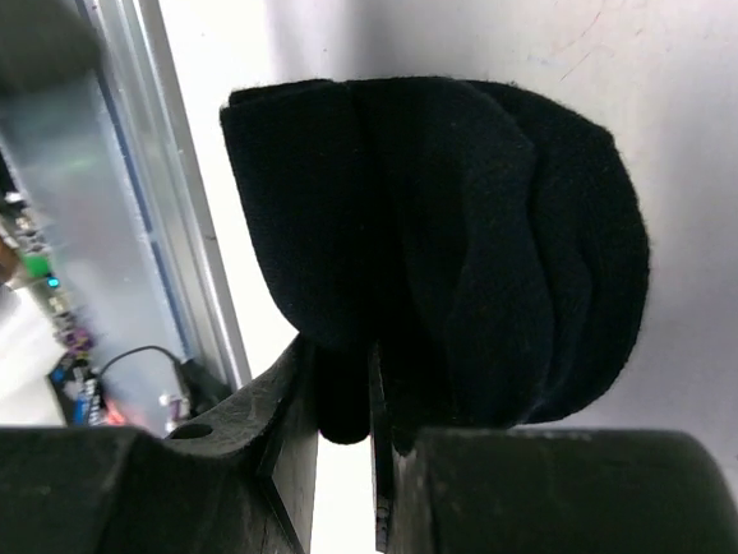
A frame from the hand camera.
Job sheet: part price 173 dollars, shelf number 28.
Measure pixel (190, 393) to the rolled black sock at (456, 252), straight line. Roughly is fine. 255 mm
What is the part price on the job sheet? 173 dollars
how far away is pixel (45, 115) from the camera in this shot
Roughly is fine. 387 mm
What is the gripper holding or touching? A bundle of black fabric
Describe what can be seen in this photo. A folded piece of black fabric lies on a pale surface, with dark gripper jaws reaching up to it from the bottom of the view. On the left, a silvery rail runs along the edge of the surface. Beyond it is a blurry area with what look like electronic parts and a dark cable.
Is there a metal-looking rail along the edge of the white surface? Yes, on the left side
